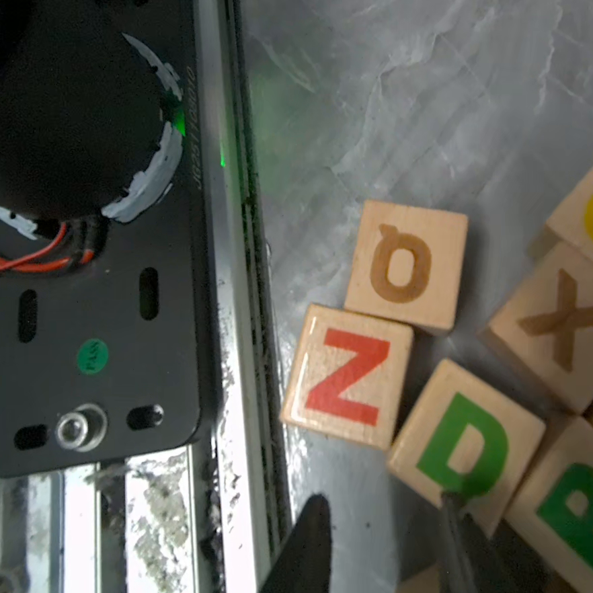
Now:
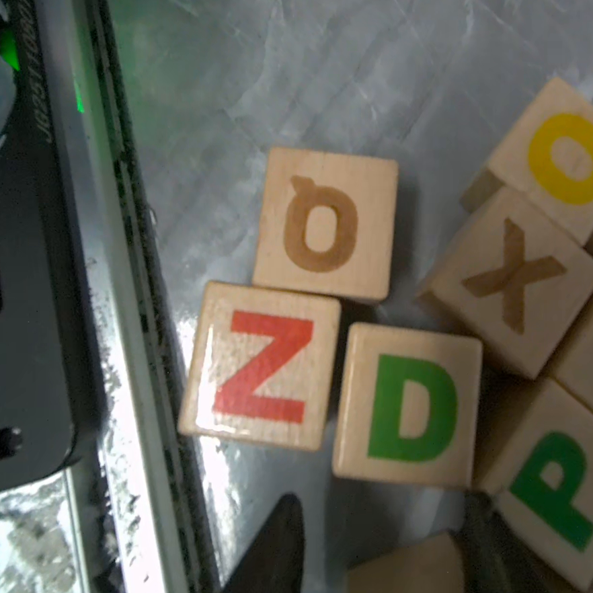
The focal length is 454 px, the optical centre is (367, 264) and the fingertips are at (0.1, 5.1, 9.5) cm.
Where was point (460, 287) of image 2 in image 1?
[515, 326]
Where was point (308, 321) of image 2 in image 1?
[386, 342]
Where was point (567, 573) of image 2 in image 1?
out of view
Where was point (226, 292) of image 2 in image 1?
[322, 313]
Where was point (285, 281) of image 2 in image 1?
[369, 308]
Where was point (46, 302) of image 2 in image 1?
[188, 310]
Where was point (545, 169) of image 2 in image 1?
out of view
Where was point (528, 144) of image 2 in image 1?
[585, 205]
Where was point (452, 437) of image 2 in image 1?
[497, 458]
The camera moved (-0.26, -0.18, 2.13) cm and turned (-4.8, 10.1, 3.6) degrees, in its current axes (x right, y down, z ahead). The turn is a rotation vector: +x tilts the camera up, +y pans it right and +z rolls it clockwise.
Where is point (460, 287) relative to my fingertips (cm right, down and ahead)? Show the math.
In image 1: (515, 326)
Lens distortion: small
Without the rotation = (515, 326) rotated by (4.8, -10.1, -3.6) degrees = (432, 279)
Parallax in x = 432 - 460 = -28 px
Pixels from centre = 432 - 367 = 65 px
Depth = (focal length × move right - pixels from centre × move ahead) / parallax = (454 × (-0.26) - 65 × 2.13) / (-28) = (-118.04 - 138.45) / (-28) = -256.49 / (-28) = 9.2 cm
Right of the camera = (x - centre x) × depth / focal length = (460 - 367) × 9.2 / 454 = 1.9 cm
Down from the camera = (y - centre y) × depth / focal length = (287 - 264) × 9.2 / 454 = 0.5 cm
Offset = (right, down, depth) - fingertips = (1.9, 0.5, 9.2) - (0.1, 5.1, 9.5) = (1.8, -4.6, -0.3) cm
Is that point where the fingertips would close? no
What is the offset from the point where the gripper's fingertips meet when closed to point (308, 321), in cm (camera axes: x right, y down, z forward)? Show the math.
In image 1: (386, 342)
Lens distortion: small, but non-square pixels can throw off triangulation
Estimated depth ≈ 9.3 cm
Right of the camera = (x - centre x) × depth / focal length = (308 - 367) × 9.3 / 454 = -1.2 cm
Down from the camera = (y - centre y) × depth / focal length = (321 - 264) × 9.3 / 454 = 1.2 cm
Offset = (right, down, depth) - fingertips = (-1.2, 1.2, 9.3) - (0.1, 5.1, 9.5) = (-1.3, -3.9, -0.2) cm
Is that point where the fingertips would close? no
